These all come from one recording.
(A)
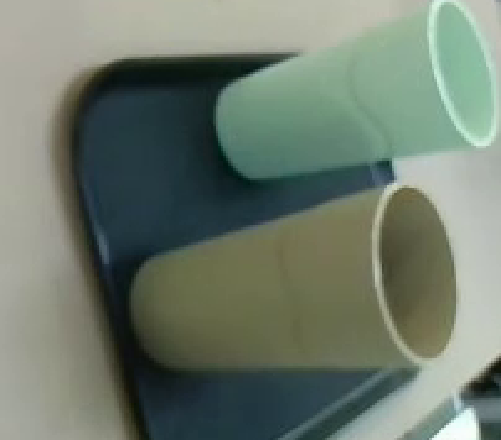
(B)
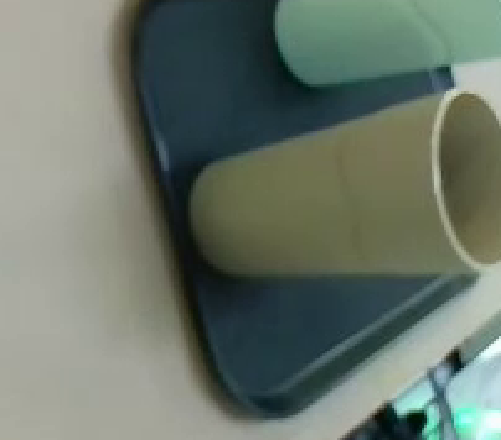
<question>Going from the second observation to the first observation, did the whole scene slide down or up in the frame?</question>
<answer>down</answer>
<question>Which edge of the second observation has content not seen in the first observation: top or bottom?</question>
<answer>bottom</answer>
